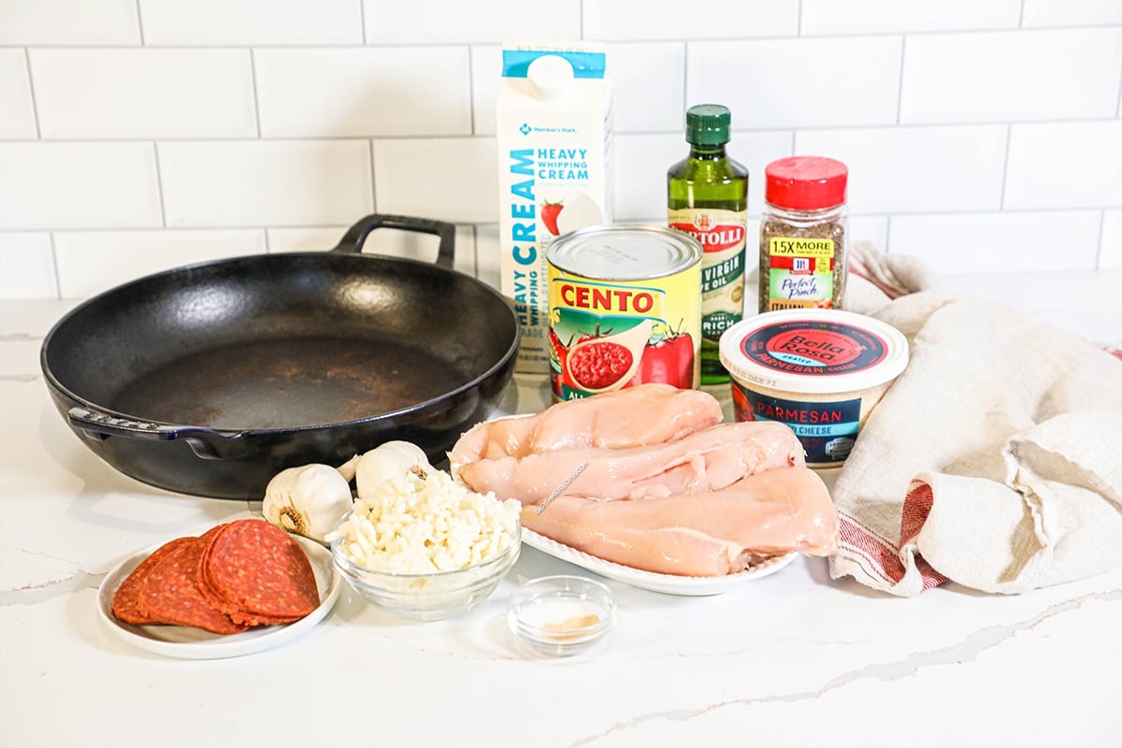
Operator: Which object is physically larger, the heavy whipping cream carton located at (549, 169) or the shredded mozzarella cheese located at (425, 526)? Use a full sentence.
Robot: If the shredded mozzarella cheese located at (425, 526) and the heavy whipping cream carton located at (549, 169) were placed side by side, the bigger would be the heavy whipping cream carton.
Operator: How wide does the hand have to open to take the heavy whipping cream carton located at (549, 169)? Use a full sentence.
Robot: Side to side, the width of the heavy whipping cream carton located at (549, 169) is about 74 millimetres.
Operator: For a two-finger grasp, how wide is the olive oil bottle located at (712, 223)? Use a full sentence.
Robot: For the olive oil bottle located at (712, 223), the width is 50 millimetres.
